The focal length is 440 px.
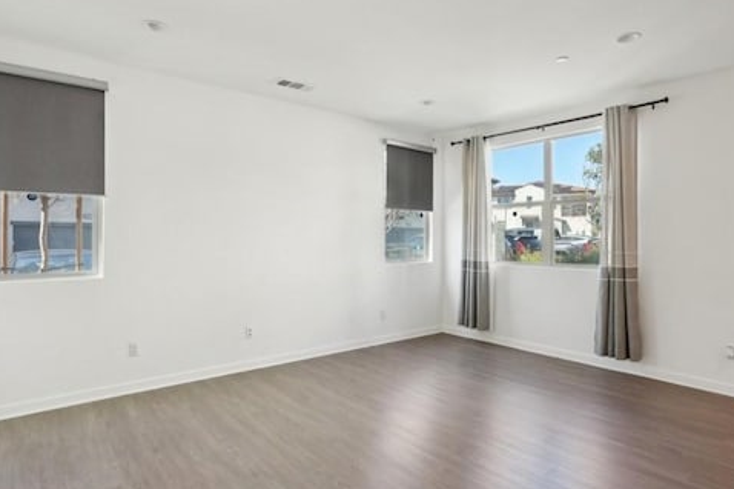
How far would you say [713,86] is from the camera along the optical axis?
3.91m

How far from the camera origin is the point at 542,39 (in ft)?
10.5

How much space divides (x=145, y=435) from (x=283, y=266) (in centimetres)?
215

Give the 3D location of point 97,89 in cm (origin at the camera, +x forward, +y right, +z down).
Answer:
(355, -219, -125)

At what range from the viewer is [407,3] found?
2.73 metres

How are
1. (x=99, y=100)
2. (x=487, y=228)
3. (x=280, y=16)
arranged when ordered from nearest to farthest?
1. (x=280, y=16)
2. (x=99, y=100)
3. (x=487, y=228)

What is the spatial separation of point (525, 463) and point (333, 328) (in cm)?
289

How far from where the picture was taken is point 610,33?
313 centimetres

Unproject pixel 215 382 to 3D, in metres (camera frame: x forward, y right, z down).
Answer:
(4.04, -1.39, 1.26)

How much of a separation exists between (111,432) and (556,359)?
432 centimetres

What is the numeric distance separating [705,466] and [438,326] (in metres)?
3.84

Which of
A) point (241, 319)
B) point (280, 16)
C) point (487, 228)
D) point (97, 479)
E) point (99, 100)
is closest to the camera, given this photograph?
point (97, 479)

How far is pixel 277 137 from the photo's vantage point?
4646 mm

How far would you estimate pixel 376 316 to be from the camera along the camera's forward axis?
5.59m

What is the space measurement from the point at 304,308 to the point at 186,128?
2.20 meters

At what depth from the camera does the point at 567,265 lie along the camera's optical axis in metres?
5.02

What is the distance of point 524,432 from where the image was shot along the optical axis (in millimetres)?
3018

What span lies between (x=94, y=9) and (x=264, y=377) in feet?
10.5

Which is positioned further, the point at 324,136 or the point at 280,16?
the point at 324,136

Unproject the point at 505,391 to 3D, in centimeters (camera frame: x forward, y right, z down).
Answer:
(386, 121, 128)

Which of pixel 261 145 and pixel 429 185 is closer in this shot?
pixel 261 145

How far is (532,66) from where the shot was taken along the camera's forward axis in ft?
12.2
